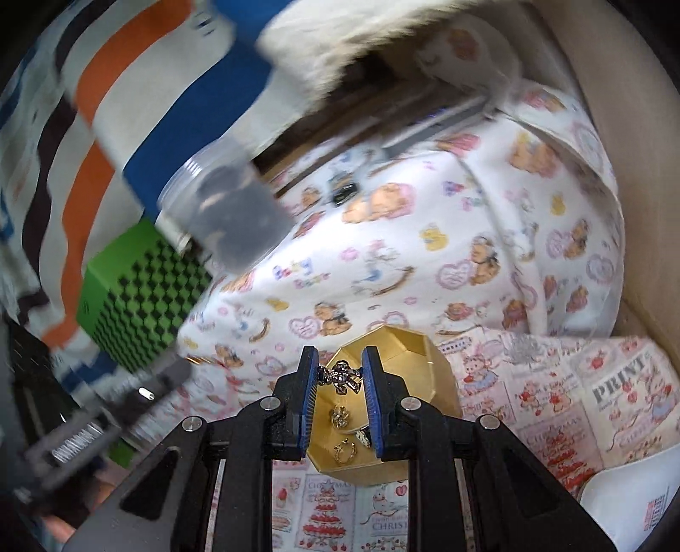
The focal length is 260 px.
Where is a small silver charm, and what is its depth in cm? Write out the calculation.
Position in the image: (341, 378)
Edge pixels: (340, 360), (340, 395)
Size in pixels = 395 − 360 = 35 px
Physical size ≈ 1.7 cm
Distance from the camera = focal length × physical size / size in pixels = 260 × 1.7 / 35 = 12.6 cm
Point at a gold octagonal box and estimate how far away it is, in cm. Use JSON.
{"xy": [407, 352], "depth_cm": 22.1}
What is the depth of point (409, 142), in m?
0.162
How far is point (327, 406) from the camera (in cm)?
22.1
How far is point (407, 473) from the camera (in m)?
0.124
